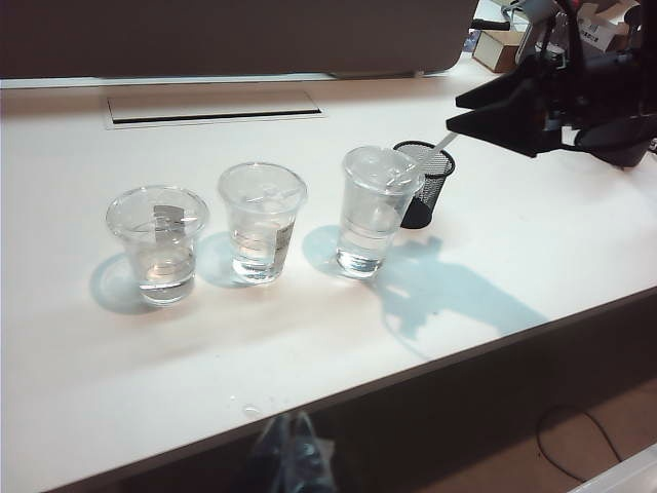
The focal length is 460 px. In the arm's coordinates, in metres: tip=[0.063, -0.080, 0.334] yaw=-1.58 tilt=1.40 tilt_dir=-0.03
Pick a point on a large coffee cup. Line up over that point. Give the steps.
Large coffee cup: pixel (375, 211)
Spot straight below the gripper: below the picture
Error right in the picture ≈ 0.076 m
Error up in the picture ≈ 0.386 m
Picture right, in the arm's axes = (cos(yaw), sin(yaw)) = (cos(-1.58), sin(-1.58)) = (-0.009, -1.000)
Picture up, in the arm's axes = (-sin(yaw), cos(yaw)) = (1.000, -0.009)
Move = error right × picture right + error up × picture up = 0.076 × (-0.009, -1.000) + 0.386 × (1.000, -0.009) = (0.385, -0.079) m
New position = tip + move = (0.063, -0.080) + (0.385, -0.079) = (0.448, -0.159) m
Length of the move = √(0.385² + (-0.079)²) = 0.393 m
Lined up to begin with (within 0.02 m)? 0.393 ≥ 0.02, so no
